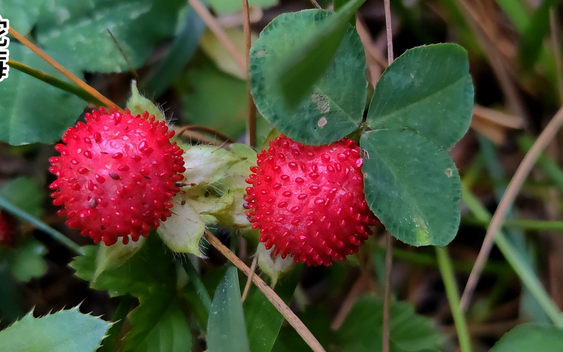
Q1. How far does the curved dry twig at (205, 130) lie from the point of view of this shot in inches?
A1. 2.6

Q2. Estimate the distance that separates the curved dry twig at (205, 130) and the red mock strawberry fruit at (116, 175). In inches, please.
A2. 0.8

Q3. Camera-to-red mock strawberry fruit at (116, 175) range in inches?
A3. 1.8

Q4. How wide do my fingers need to spread to hold the red mock strawberry fruit at (116, 175) in inches?
A4. 0.4

Q5. What gripper opening do I need for the clover-like leaf at (325, 92) in inches?
A5. 0.4

